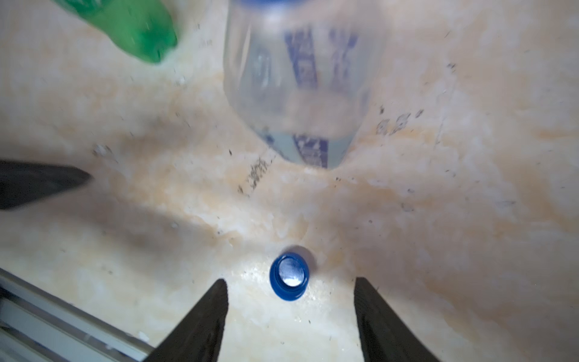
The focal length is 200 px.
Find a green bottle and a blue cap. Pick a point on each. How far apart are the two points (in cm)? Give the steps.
Green bottle: at (135, 23), depth ≈ 18.3 cm
Blue cap: at (288, 272), depth ≈ 17.2 cm
Gap across the image ≈ 24.7 cm
Depth gap = 18.3 − 17.2 = 1.1 cm
Total distance = √(gap across the image² + depth gap²) = √(24.7² + 1.1²) = 24.7 cm
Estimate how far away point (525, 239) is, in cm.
14.8
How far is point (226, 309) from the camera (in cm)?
9.8
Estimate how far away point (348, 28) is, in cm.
19.2
